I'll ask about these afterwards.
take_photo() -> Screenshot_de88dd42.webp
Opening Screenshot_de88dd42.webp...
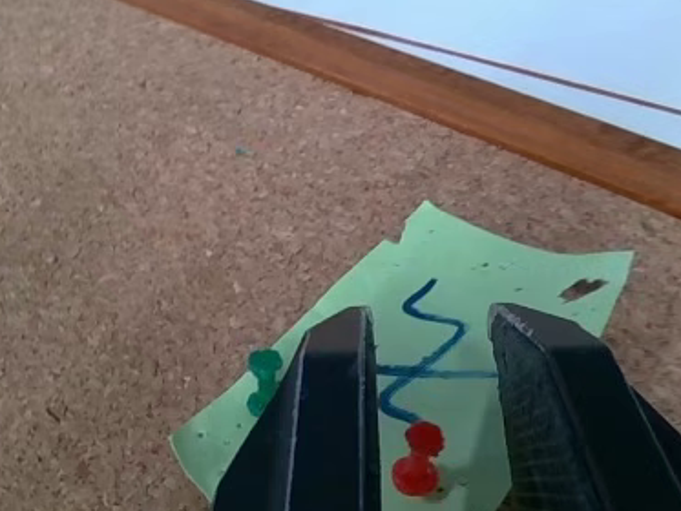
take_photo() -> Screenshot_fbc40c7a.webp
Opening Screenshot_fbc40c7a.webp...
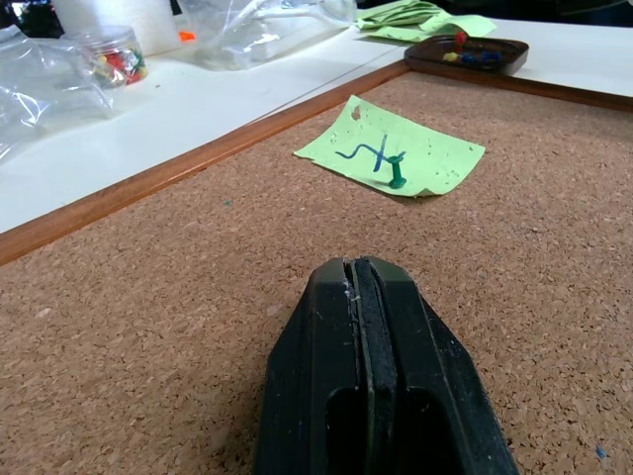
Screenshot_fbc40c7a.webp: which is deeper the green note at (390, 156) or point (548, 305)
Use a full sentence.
Between the green note at (390, 156) and point (548, 305), the one lying at greater depth is the green note at (390, 156).
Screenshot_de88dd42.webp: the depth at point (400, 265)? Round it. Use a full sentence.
Relative to the camera, point (400, 265) sits at a depth of 6 inches.
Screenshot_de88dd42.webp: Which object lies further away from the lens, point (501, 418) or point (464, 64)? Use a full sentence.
When point (501, 418) and point (464, 64) are compared by camera distance, the farther is point (464, 64).
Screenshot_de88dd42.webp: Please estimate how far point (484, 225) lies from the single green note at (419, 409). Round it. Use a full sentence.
The direct distance between point (484, 225) and the single green note at (419, 409) works out to 2 inches.
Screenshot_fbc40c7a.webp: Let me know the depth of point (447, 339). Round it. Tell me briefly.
Looking through the camera, point (447, 339) is about 3 inches away.
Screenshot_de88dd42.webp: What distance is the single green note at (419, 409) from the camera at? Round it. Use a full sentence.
The distance from the camera to the single green note at (419, 409) is 5 inches.
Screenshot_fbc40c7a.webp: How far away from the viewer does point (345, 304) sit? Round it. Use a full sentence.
Relative to the camera, point (345, 304) sits at a depth of 3 inches.
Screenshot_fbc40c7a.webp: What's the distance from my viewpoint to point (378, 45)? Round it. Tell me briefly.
From the lens, point (378, 45) is about 16 inches away.
